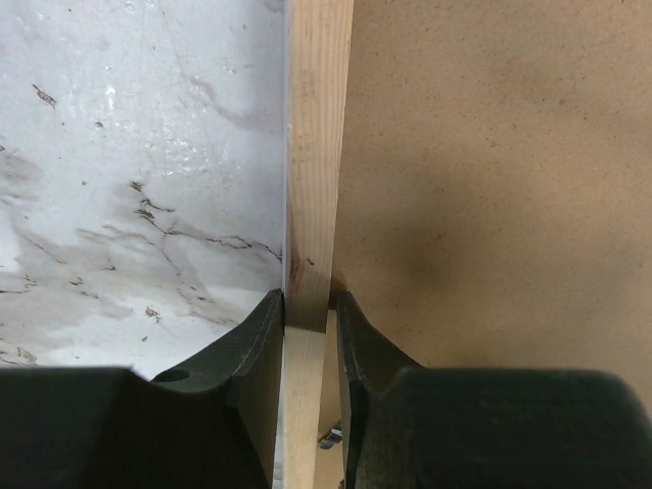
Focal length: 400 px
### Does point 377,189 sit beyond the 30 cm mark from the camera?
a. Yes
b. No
b. No

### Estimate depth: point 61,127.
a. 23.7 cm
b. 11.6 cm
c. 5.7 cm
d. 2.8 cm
b. 11.6 cm

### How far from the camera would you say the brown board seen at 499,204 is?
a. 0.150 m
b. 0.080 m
a. 0.150 m

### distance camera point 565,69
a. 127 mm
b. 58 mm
a. 127 mm

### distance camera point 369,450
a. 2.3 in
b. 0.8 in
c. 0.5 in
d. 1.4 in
a. 2.3 in

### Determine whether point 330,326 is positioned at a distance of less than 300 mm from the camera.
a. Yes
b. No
a. Yes

